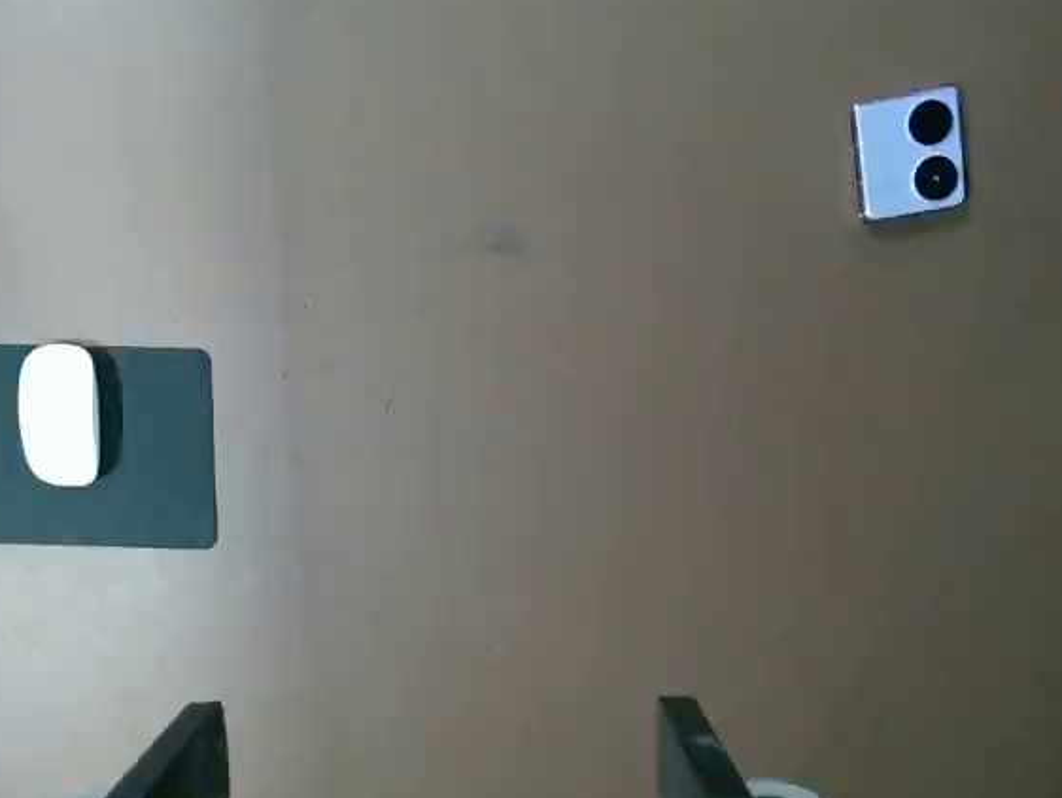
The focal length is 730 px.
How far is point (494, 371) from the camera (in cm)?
57.5
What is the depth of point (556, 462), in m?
0.583
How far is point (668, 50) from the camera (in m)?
0.541
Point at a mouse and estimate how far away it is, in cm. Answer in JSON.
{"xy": [63, 413], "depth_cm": 57.2}
